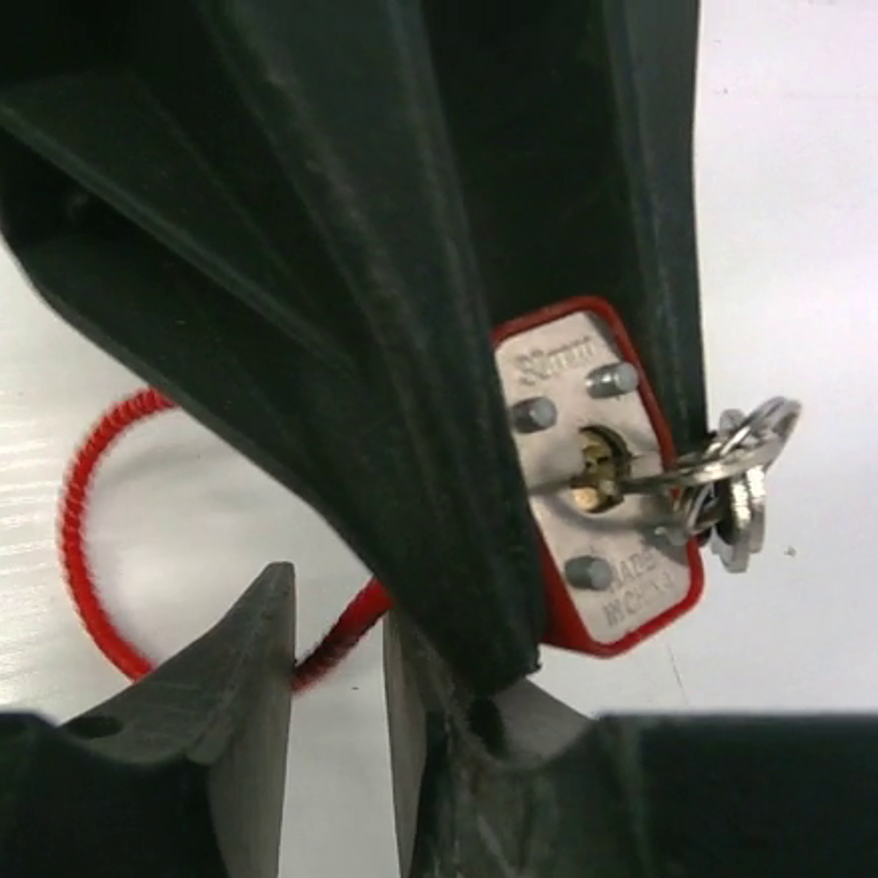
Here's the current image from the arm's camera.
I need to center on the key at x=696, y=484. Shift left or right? right
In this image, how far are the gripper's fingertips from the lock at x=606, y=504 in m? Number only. 0.080
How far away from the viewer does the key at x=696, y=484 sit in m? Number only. 0.072
